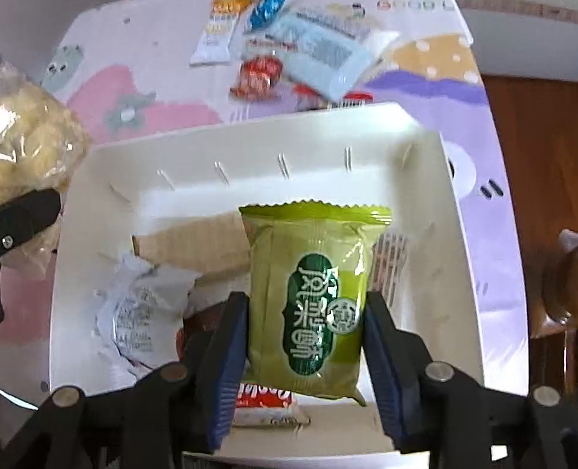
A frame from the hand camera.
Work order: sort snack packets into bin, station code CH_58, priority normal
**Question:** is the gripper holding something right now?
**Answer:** Yes, it has a packet between its fingers.

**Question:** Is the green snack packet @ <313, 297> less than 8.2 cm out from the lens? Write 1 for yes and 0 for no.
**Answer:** 0

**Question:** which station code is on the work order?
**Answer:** The station code is CH_58.

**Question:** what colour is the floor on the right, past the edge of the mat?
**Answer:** reddish brown

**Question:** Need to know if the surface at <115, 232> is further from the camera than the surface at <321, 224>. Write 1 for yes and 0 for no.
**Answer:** 1

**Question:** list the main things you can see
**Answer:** bin, several snack packets, black gripper fingers, patterned mat, brown floor

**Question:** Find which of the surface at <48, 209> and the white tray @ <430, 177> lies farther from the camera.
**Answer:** the white tray @ <430, 177>

